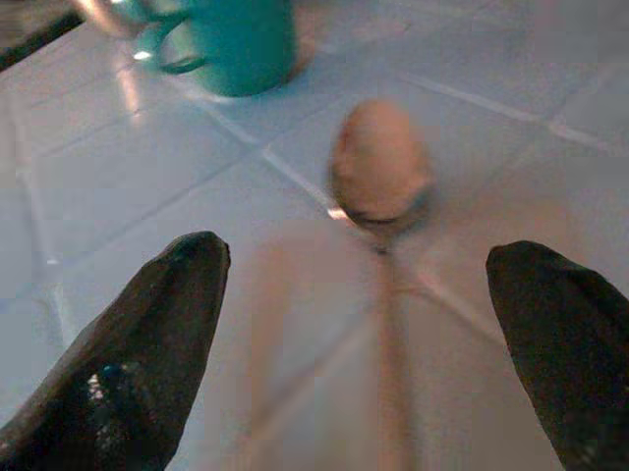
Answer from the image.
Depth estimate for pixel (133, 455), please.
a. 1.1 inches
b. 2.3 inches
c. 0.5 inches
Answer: b
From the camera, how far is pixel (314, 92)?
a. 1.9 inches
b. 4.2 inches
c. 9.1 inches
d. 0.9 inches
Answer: c
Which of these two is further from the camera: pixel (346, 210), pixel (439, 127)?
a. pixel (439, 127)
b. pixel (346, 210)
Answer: a
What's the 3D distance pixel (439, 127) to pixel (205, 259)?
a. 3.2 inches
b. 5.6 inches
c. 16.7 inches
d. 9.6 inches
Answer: b
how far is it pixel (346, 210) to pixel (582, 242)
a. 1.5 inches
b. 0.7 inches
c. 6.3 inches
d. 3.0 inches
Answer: d
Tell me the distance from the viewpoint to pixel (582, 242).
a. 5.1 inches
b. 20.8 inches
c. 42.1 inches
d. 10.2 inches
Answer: a
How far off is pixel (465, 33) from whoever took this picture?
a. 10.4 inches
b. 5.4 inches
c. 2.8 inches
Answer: a
